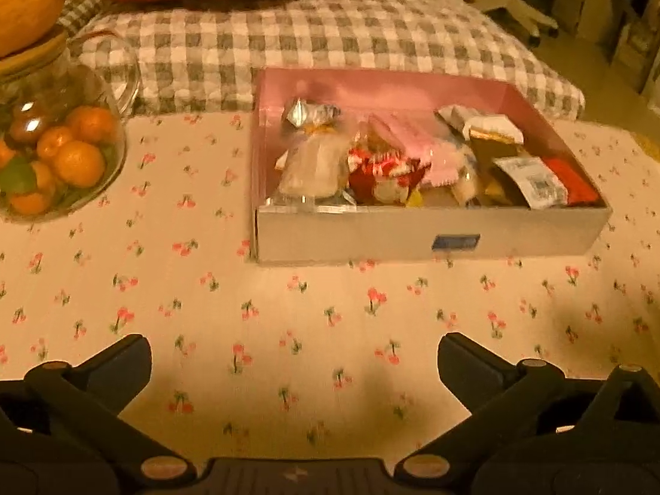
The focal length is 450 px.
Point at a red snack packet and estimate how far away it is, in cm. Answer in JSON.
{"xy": [382, 179], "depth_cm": 25.1}
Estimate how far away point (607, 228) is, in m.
0.31
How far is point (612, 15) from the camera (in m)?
1.65
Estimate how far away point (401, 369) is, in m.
0.23
